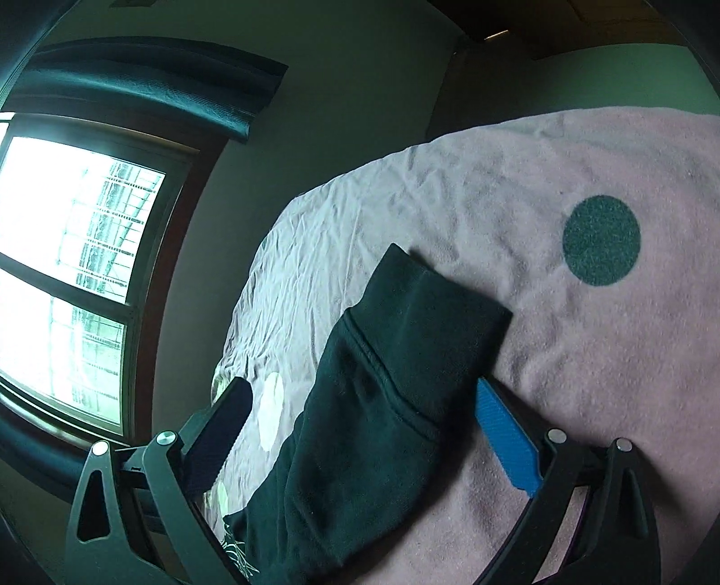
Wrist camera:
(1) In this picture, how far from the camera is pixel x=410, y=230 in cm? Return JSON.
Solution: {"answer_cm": 18.5}
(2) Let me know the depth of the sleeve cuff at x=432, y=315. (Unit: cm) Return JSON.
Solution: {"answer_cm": 13.6}
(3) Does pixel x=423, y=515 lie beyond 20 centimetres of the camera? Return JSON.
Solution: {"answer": false}
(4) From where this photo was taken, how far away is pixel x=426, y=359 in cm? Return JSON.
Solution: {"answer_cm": 12.9}
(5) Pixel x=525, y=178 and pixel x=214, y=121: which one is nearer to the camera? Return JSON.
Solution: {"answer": "pixel x=525, y=178"}
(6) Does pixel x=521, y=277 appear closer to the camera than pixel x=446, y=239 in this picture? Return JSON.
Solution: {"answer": true}
